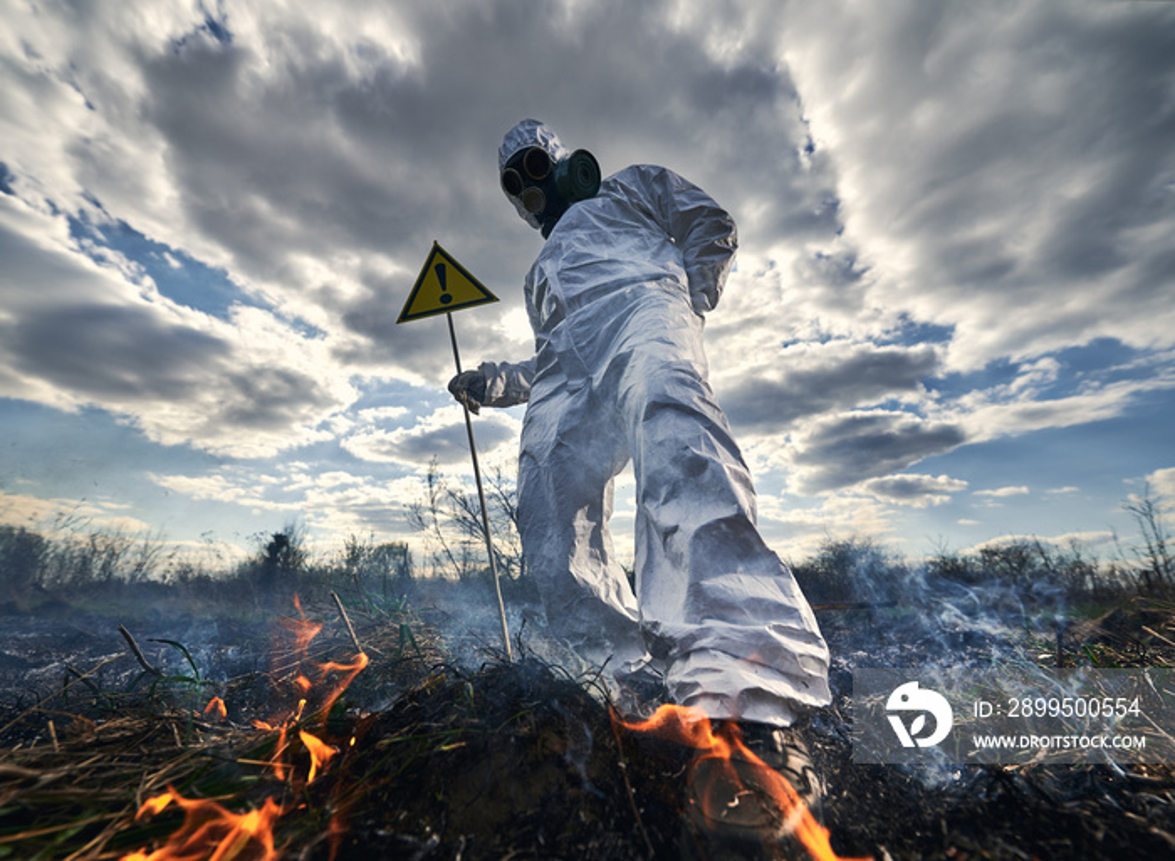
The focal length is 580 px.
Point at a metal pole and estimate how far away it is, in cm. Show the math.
Pixel: (482, 497)
Edge pixels: (449, 316), (509, 658)
Apparent span = sqrt((509 - 449)**2 + (658 - 316)**2) = 347 px
Real span ~ 90.0 cm
Distance = focal length * real span / apparent span = 580 * 90.0 / 347 = 150.4 cm
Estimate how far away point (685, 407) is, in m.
1.01
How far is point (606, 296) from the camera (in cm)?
126.3
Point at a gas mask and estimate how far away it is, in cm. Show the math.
Pixel: (549, 183)
Edge pixels: (506, 193), (598, 173)
Apparent span = sqrt((598 - 506)**2 + (193 - 173)**2) = 94 px
Real span ~ 27.0 cm
Distance = focal length * real span / apparent span = 580 * 27.0 / 94 = 166.6 cm
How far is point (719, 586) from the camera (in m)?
0.89
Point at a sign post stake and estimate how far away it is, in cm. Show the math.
Pixel: (447, 299)
Edge pixels: (433, 242), (511, 658)
Apparent span = sqrt((511 - 433)**2 + (658 - 242)**2) = 423 px
Real span ~ 124.7 cm
Distance = focal length * real span / apparent span = 580 * 124.7 / 423 = 171.0 cm
